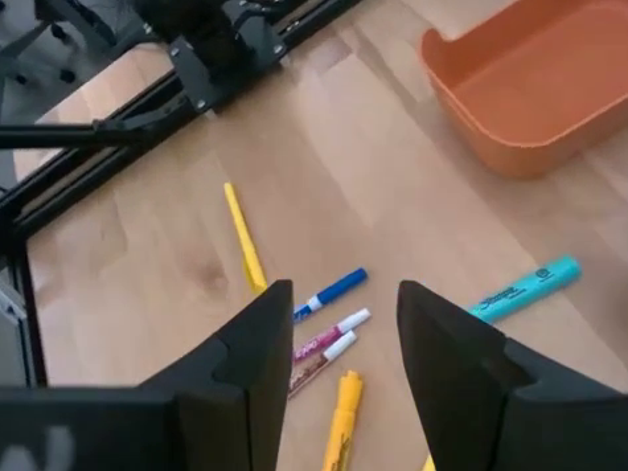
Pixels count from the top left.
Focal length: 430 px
- the point at (x=200, y=160) minus the point at (x=487, y=39) depth (meters): 0.112
- depth at the point at (x=159, y=209) (meters): 0.487
- the point at (x=345, y=331) ↔ the point at (x=487, y=39) distance (meters): 0.286
